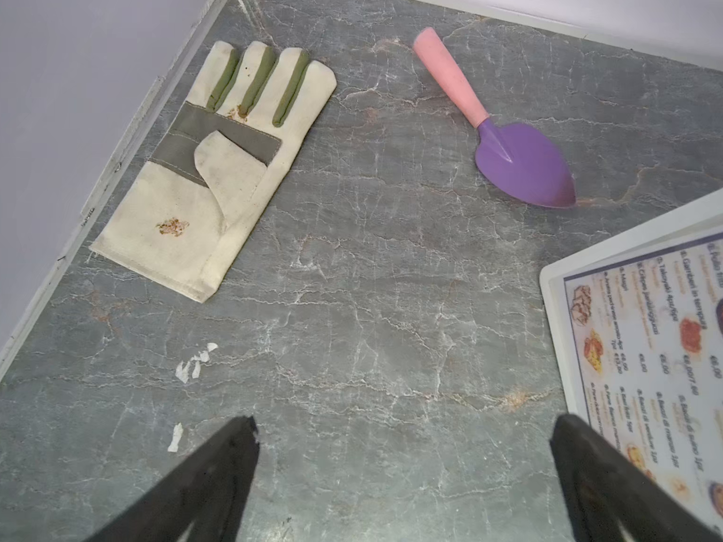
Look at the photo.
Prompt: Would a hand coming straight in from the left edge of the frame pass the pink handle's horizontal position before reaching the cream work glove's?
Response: no

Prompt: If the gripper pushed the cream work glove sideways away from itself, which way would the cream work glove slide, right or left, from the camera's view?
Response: left

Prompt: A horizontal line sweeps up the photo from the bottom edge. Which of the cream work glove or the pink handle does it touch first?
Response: the cream work glove

